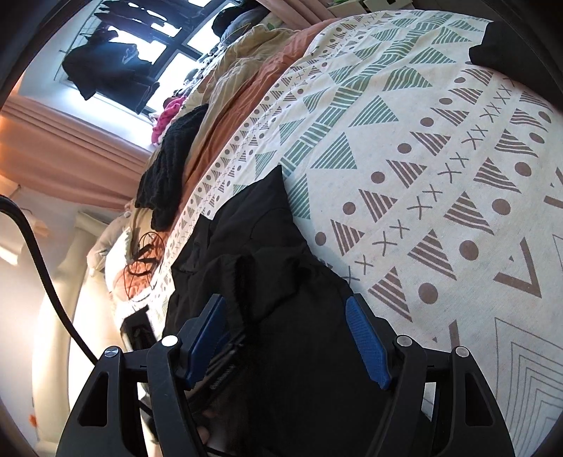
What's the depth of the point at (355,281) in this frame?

180 mm

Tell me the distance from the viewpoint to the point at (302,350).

177 mm

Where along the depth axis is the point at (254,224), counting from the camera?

266 mm

